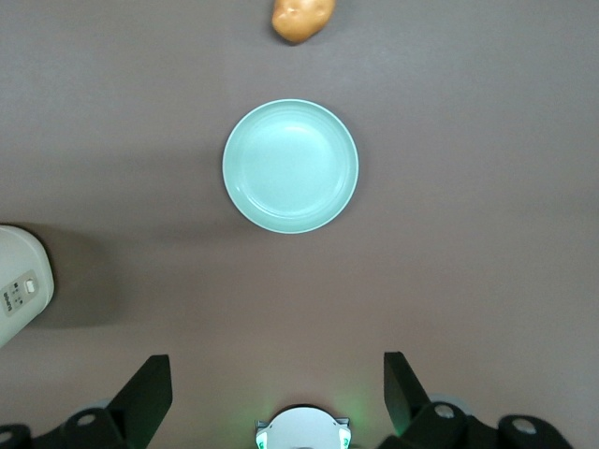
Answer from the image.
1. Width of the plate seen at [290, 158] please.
Approximately 19.8cm.
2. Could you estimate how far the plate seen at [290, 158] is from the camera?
The camera is 54.0cm from the plate seen at [290, 158].
